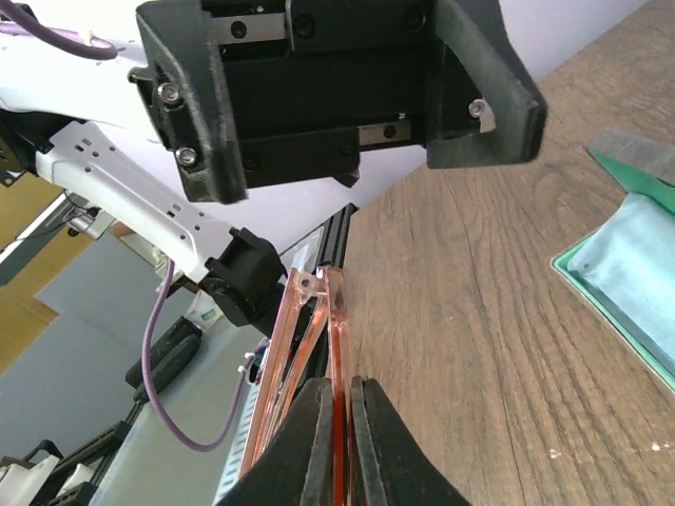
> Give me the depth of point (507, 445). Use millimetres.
244 millimetres.
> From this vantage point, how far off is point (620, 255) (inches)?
10.5 inches.
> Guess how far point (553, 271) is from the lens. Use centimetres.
31.1 centimetres.
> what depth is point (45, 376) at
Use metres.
2.796 metres.
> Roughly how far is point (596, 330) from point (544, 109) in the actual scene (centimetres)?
21.0 centimetres.
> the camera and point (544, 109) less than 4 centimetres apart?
No.
